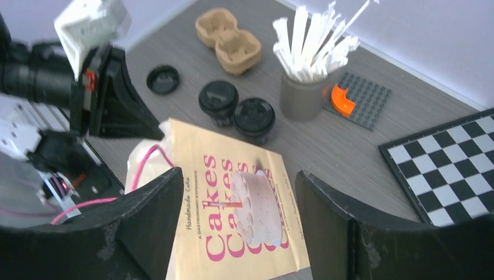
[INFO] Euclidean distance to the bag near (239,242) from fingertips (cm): 21.3
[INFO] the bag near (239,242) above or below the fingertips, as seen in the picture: below
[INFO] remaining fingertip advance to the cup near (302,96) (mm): 324
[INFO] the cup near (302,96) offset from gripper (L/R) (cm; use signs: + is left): -12.5
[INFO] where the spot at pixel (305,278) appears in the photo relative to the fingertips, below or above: below
